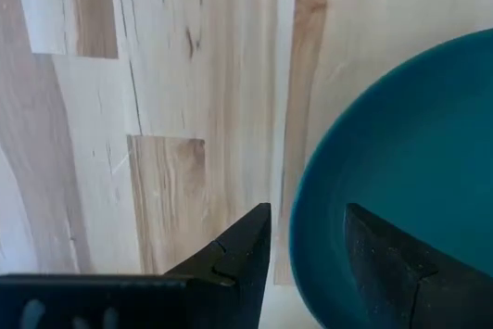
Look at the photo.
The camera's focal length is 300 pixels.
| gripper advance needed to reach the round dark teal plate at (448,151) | 63 millimeters |
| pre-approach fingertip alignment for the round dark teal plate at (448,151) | Right: 81 millimeters, then up: 5 millimeters |
